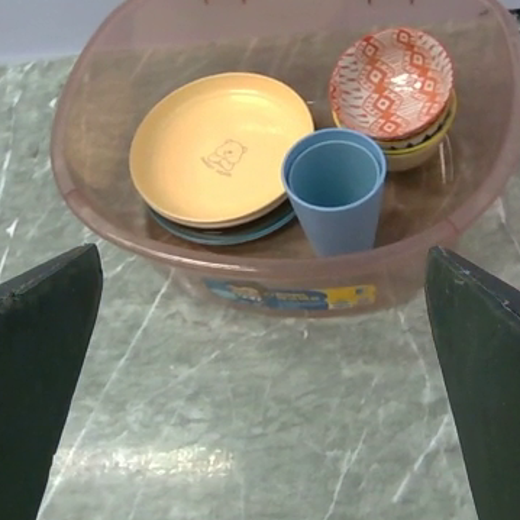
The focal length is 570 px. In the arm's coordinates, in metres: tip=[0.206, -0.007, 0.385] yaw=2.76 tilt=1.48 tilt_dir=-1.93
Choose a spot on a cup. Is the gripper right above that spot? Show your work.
Cup: at (335, 168)
Going straight down, the gripper lands at: (353, 477)
Gap right in the image ≈ 0.004 m
Gap up in the image ≈ 0.245 m
Image right, in the arm's axes = (cos(yaw), sin(yaw)) = (cos(2.76), sin(2.76)) = (-0.928, 0.372)
Image up, in the arm's axes = (-sin(yaw), cos(yaw)) = (-0.372, -0.928)
Move = gap right * image right + gap up * image up = 0.004 * (-0.928, 0.372) + 0.245 * (-0.372, -0.928) = (-0.095, -0.226) m
New position = tip + move = (0.206, -0.007) + (-0.095, -0.226) = (0.111, -0.233) m
Length of the move = sqrt((-0.095)^2 + (-0.226)^2) = 0.245 m
Lined up (within 0.02 m)? 0.245 >= 0.02, so no
